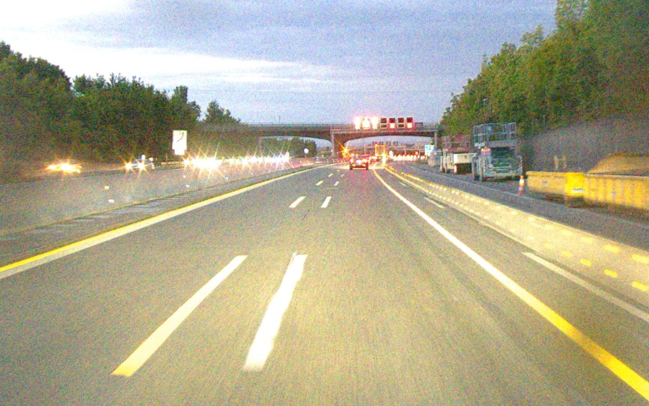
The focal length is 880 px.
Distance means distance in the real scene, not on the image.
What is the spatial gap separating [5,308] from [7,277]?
2014 mm

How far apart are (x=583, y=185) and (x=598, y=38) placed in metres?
16.1

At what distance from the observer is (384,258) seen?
12.9 m

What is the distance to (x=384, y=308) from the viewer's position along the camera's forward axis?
8.68 m

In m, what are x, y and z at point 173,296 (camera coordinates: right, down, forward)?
(-1.58, 0.93, 9.35)

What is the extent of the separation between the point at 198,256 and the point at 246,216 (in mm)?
7882

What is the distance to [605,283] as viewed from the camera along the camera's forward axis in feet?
34.0

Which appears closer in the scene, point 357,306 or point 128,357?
point 128,357

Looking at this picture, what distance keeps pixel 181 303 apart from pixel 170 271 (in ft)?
8.24

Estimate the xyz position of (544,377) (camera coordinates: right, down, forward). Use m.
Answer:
(1.52, 1.15, 6.06)

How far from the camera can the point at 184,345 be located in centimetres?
706

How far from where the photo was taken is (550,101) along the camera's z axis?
174ft

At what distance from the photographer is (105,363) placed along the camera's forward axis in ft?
21.3

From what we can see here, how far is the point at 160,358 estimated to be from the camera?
6.62 meters

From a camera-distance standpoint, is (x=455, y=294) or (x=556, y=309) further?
(x=455, y=294)

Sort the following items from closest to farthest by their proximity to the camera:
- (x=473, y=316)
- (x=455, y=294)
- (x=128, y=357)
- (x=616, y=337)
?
(x=128, y=357) < (x=616, y=337) < (x=473, y=316) < (x=455, y=294)

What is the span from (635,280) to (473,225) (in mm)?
9348

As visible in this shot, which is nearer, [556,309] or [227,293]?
[556,309]

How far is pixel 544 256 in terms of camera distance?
13160 millimetres

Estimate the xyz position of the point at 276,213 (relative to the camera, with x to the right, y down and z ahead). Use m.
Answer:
(-1.20, 0.25, 21.98)

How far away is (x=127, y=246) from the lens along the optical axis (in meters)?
14.3

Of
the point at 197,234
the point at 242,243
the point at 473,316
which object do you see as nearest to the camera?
the point at 473,316

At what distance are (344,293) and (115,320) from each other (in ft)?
8.51
